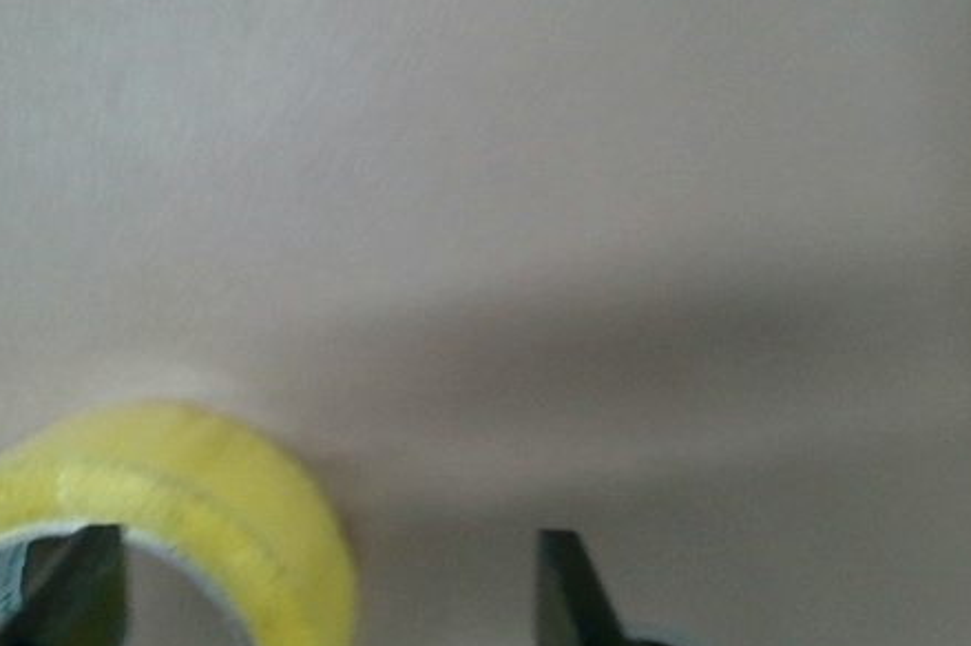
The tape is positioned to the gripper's left.
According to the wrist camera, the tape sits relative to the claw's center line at 0.8cm up.
